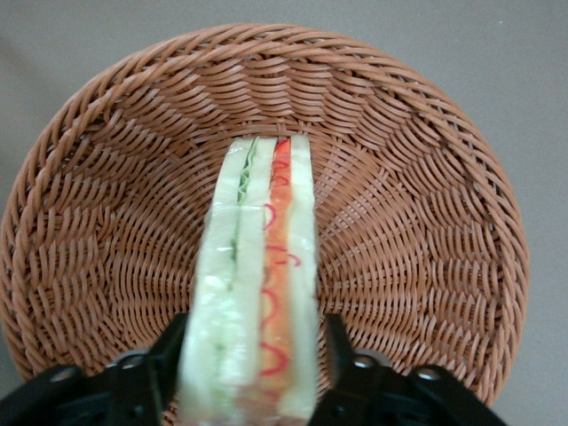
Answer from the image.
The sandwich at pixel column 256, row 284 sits 0.13 m from the camera.
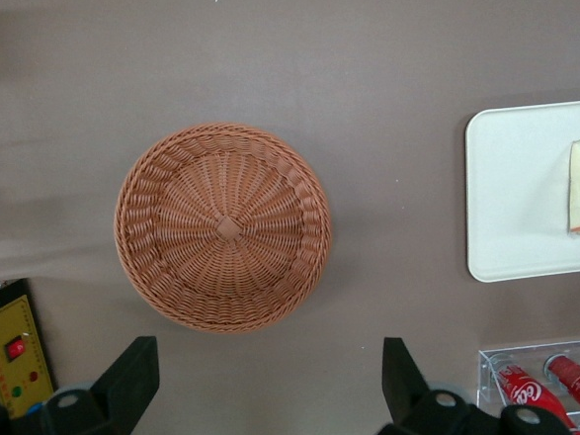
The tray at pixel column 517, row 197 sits 0.58 m from the camera.
